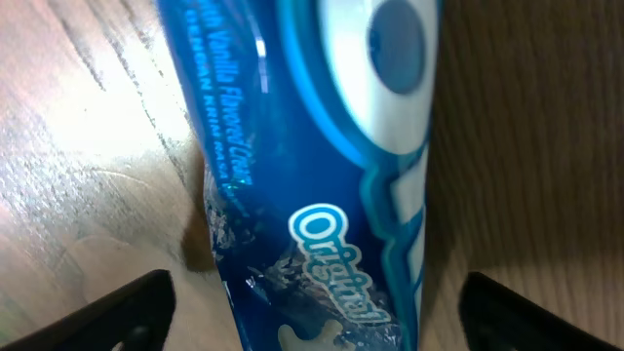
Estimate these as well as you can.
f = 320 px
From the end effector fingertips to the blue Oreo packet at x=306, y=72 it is 7.3 cm.
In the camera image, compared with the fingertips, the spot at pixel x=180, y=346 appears lower.
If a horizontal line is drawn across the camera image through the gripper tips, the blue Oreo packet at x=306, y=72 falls above it.
